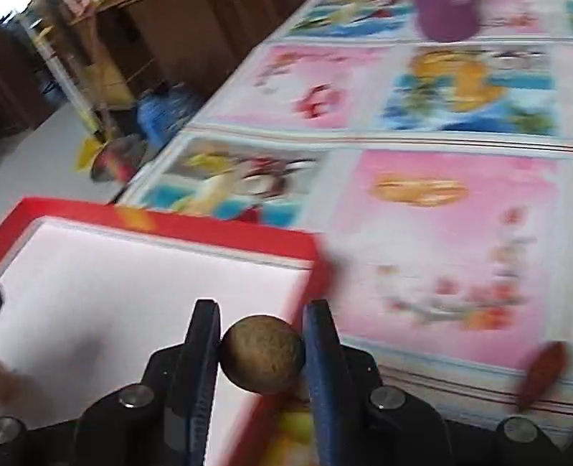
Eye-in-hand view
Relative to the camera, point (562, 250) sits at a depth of 0.179 m.
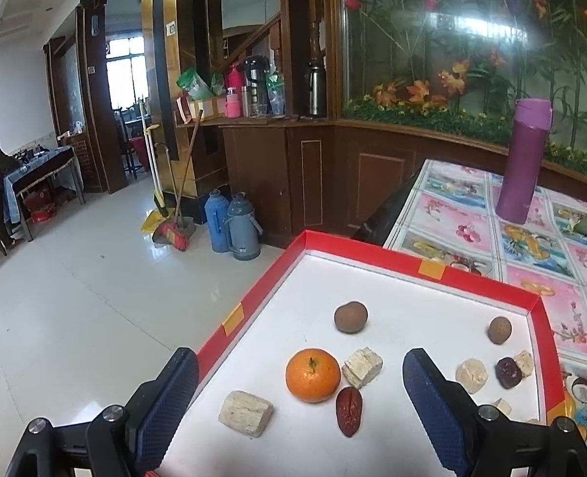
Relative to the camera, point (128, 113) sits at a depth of 3.289 m.
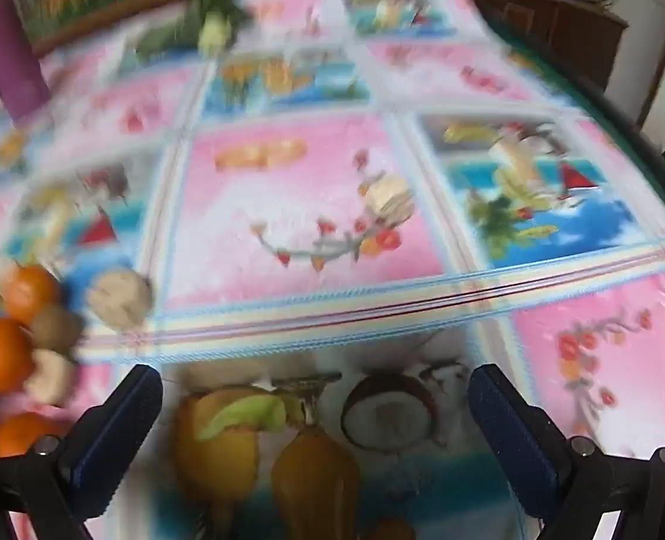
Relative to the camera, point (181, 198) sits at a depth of 0.184 m.
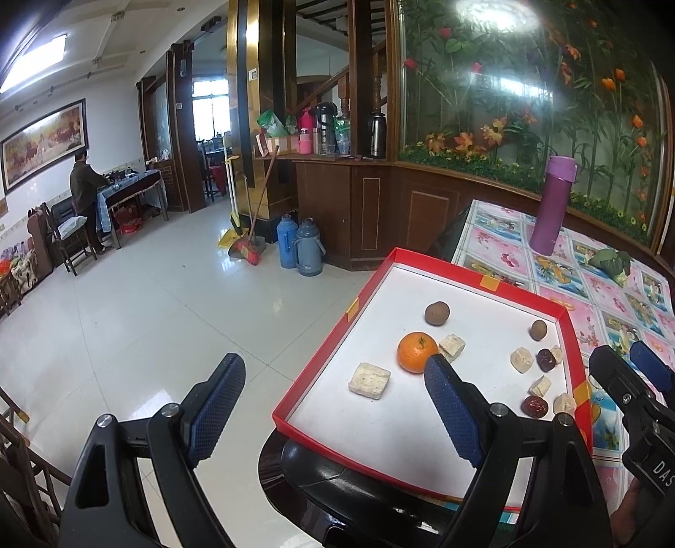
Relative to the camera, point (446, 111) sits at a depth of 1.102 m.
